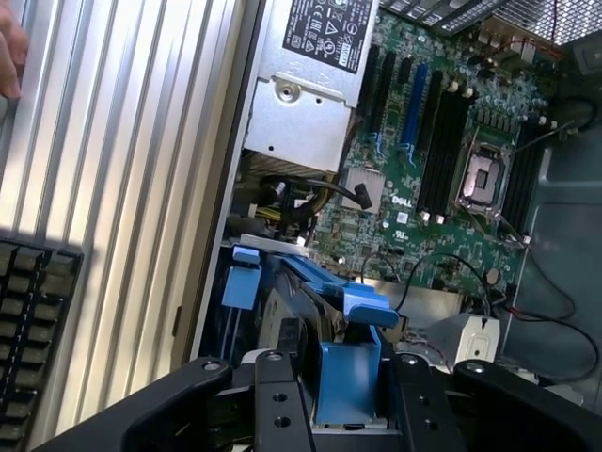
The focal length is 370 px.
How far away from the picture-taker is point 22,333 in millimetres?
321

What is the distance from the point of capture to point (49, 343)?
0.33 m

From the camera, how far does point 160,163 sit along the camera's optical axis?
370 mm

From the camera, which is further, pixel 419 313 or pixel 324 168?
pixel 419 313

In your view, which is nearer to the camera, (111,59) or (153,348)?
(111,59)

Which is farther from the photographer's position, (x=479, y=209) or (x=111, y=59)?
(x=479, y=209)

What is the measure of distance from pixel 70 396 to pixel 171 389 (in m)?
0.36

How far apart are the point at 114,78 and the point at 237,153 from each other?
0.718 ft

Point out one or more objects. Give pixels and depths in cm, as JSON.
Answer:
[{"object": "disk", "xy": [348, 378], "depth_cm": 11.9}, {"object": "keyboard", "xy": [33, 330], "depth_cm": 31.8}]

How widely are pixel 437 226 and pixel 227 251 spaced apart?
0.30 m

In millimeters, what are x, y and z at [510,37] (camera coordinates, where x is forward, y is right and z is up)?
(421, 242, 222)

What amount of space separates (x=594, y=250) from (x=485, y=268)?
0.373 feet

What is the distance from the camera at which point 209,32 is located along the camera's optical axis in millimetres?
372

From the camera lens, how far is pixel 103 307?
0.37 m

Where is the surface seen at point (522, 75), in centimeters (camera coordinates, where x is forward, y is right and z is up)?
(45.9, 27.9, 19.4)

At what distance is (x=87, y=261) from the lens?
1.178 ft

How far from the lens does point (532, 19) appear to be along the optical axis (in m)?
0.40

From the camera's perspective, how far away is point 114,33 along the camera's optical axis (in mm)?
347
